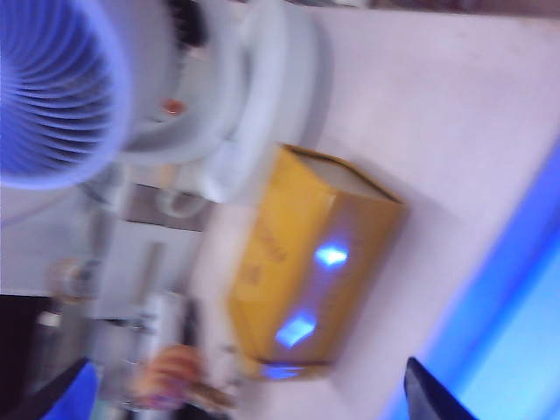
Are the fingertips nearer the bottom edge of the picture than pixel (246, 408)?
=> no
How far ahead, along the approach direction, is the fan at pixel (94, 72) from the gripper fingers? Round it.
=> ~22 centimetres
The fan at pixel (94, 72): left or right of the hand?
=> left
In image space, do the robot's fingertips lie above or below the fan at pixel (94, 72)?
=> below
